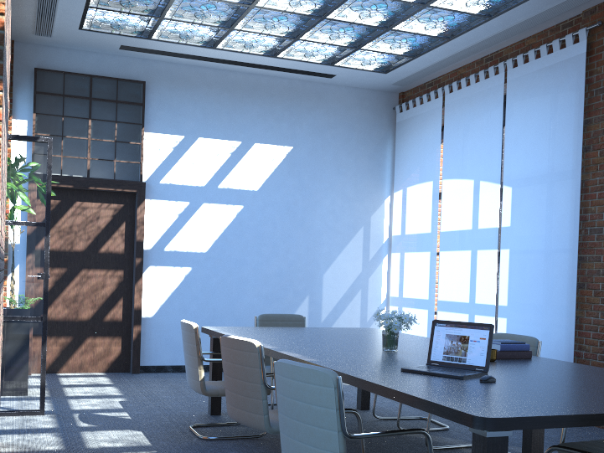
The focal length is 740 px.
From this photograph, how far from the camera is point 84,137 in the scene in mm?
9236

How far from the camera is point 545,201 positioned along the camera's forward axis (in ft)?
25.1

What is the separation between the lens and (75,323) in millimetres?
9178

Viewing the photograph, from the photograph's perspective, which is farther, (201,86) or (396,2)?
(201,86)

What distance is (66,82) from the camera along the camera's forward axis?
30.2 feet

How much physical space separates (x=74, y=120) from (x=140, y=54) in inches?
45.4

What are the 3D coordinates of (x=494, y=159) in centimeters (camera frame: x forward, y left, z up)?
(851, -218, 75)

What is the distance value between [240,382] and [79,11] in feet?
16.6

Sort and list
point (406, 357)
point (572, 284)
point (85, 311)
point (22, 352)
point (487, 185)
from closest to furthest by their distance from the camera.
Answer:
point (406, 357) → point (22, 352) → point (572, 284) → point (487, 185) → point (85, 311)

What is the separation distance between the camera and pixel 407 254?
10.2 metres

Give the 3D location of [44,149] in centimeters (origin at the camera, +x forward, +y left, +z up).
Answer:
(662, 228, 68)

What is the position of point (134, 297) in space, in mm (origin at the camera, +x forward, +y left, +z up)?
(9314, 2118, -900)

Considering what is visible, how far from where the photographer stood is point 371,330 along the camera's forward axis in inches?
284

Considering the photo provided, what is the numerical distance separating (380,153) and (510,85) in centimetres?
274

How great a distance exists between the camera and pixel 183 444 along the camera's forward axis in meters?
5.54

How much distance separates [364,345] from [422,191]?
15.5ft

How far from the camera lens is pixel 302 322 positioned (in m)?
7.56

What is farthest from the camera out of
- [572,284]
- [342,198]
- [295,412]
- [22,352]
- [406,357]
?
[342,198]

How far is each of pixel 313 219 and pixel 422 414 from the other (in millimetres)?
3841

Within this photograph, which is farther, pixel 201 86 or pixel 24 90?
pixel 201 86

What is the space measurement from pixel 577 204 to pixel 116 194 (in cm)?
548

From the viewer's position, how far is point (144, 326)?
371 inches

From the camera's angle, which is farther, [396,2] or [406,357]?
[396,2]
